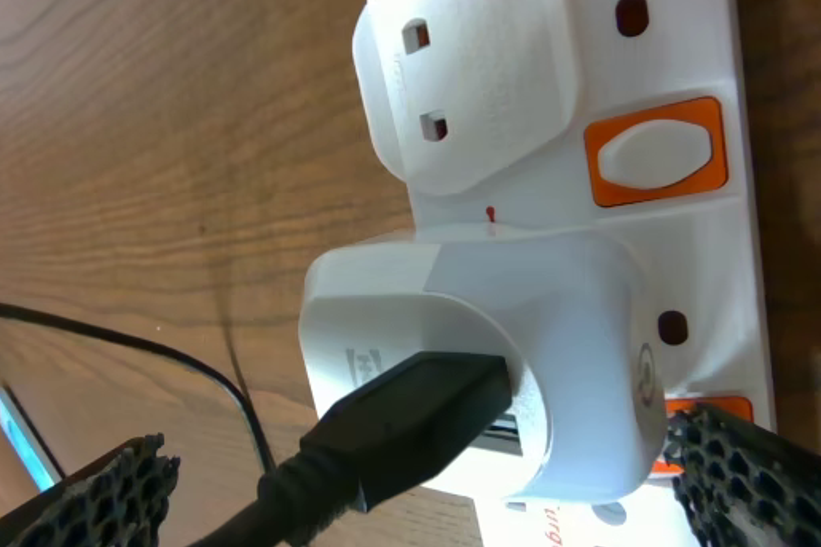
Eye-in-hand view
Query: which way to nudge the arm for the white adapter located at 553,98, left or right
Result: Right.
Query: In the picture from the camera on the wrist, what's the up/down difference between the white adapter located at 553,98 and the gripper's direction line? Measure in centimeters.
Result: 6.1 centimetres up.
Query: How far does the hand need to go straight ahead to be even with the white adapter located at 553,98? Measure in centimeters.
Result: 2.6 centimetres.
